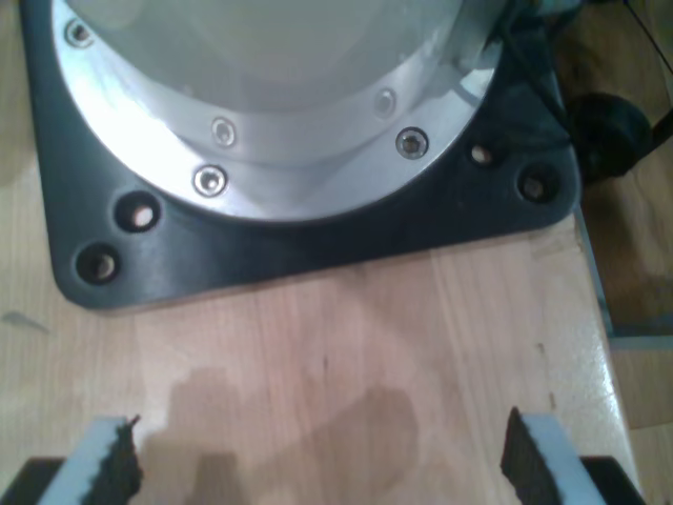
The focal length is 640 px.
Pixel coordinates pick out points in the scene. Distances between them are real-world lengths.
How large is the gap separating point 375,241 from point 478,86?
1.91 inches

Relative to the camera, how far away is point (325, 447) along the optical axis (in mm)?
171

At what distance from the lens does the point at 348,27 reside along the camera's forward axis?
0.373ft

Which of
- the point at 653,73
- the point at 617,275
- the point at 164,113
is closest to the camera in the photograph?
the point at 164,113

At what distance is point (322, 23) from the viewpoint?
11.0 cm

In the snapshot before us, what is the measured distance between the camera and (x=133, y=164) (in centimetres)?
16.6

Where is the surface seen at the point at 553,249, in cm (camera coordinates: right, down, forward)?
(6.0, -0.2, 17.8)

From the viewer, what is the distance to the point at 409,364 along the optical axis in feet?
0.57

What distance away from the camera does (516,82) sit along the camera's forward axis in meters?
0.18

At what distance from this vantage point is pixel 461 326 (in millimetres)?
175

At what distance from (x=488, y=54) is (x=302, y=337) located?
90mm

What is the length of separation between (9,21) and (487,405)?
0.570 feet

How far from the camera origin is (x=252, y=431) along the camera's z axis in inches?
6.75

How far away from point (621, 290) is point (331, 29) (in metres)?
0.81

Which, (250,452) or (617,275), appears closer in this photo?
(250,452)

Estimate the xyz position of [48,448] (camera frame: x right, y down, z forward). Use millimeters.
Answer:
(-76, 50, 171)

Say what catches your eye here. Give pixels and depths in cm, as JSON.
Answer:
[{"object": "black mounting plate", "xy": [317, 241], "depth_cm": 17.4}]

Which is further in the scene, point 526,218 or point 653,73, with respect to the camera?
point 653,73
